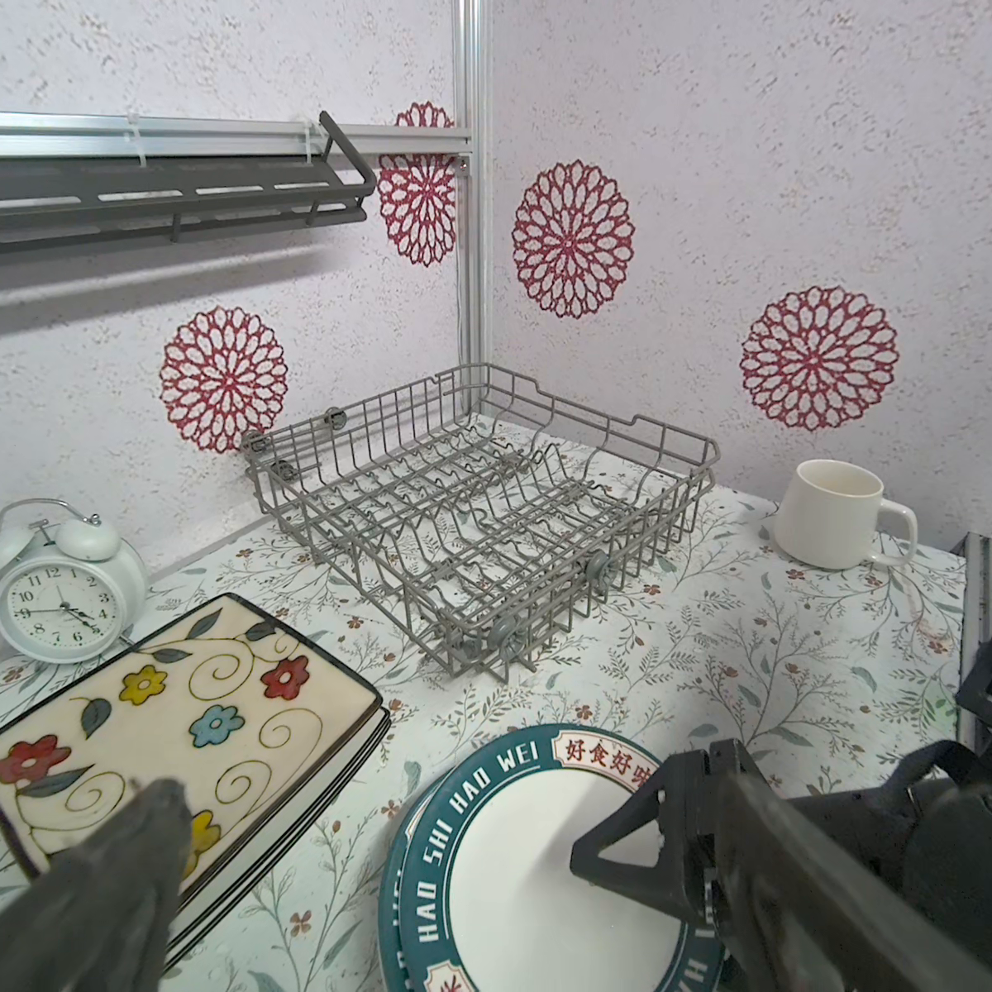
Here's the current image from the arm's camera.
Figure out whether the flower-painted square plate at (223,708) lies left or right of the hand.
Left for the flower-painted square plate at (223,708).
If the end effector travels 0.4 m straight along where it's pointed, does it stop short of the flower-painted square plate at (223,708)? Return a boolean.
False
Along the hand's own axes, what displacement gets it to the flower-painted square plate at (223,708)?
Move 0.177 m to the left, 0.242 m down and 0.252 m forward.
